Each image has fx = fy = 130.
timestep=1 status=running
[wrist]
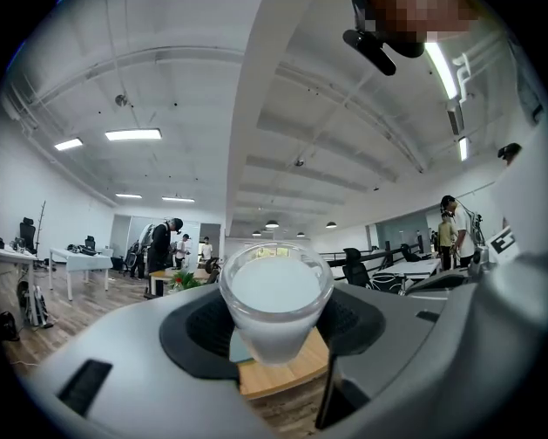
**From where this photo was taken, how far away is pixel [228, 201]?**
2.68 metres

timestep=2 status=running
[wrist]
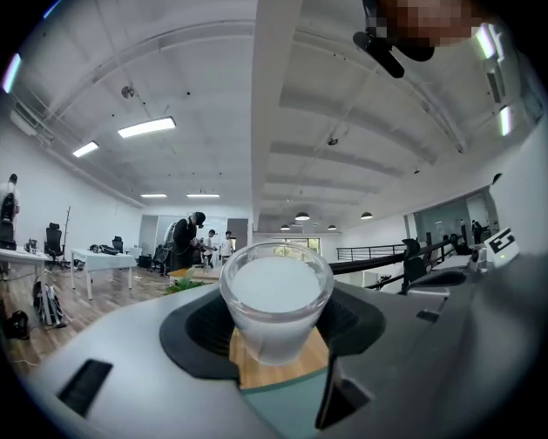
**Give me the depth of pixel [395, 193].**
4.86 metres

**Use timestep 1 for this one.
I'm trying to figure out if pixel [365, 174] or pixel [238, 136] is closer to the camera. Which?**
pixel [238, 136]

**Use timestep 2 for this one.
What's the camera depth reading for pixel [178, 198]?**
5.30 metres

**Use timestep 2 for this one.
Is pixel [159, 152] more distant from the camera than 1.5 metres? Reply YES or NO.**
YES

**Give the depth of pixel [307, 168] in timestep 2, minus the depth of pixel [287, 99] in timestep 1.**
2.38 metres

